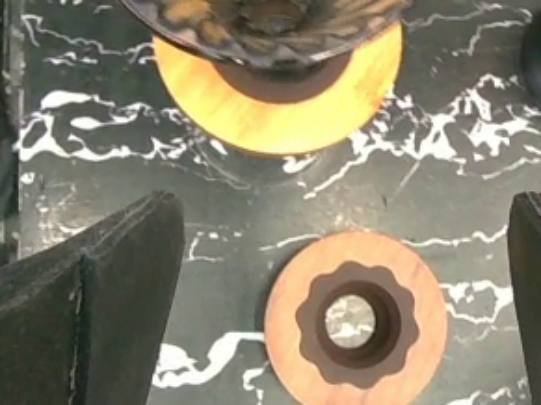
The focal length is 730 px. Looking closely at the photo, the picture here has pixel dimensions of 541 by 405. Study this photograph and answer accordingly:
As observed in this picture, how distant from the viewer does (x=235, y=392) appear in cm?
42.2

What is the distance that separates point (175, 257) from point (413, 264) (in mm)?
278

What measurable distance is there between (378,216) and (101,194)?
0.518 ft

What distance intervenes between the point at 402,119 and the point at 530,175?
0.291 feet

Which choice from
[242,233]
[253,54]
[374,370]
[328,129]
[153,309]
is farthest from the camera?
[242,233]

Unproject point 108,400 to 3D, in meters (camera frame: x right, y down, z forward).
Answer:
(-0.023, 0.028, 0.114)

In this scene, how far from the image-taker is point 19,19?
1.439 ft

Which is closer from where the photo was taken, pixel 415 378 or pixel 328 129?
pixel 328 129

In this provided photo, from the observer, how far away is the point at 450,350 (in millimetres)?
429

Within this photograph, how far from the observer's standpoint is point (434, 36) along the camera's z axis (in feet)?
1.469

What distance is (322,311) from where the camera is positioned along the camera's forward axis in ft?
1.360

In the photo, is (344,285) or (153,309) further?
(344,285)

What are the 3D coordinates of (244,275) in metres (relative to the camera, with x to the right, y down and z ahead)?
(-0.013, 0.041, 0.428)

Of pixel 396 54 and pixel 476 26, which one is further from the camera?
pixel 476 26

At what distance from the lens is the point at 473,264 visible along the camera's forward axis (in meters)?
0.434

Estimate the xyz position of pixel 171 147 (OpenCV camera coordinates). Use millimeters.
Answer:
(-55, -32, 434)

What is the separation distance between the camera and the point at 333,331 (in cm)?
42.8

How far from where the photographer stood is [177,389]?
1.381ft

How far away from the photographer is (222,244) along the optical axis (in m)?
0.429

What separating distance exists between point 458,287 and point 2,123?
27.7 cm

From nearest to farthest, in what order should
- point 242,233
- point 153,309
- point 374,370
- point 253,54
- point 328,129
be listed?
point 153,309 → point 253,54 → point 328,129 → point 374,370 → point 242,233

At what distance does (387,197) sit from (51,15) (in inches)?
8.80

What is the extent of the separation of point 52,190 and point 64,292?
13.59 inches
